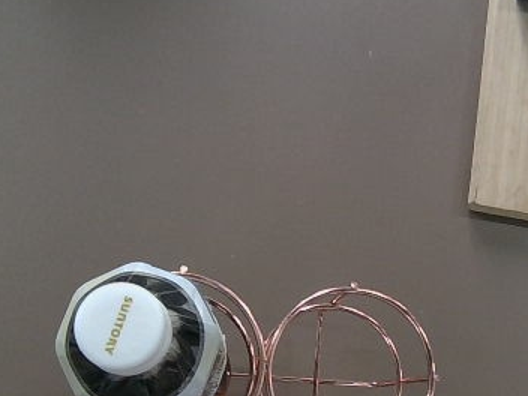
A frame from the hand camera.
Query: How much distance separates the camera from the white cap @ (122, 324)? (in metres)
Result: 0.267 m
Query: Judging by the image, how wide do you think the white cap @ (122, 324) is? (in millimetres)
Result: 37 mm
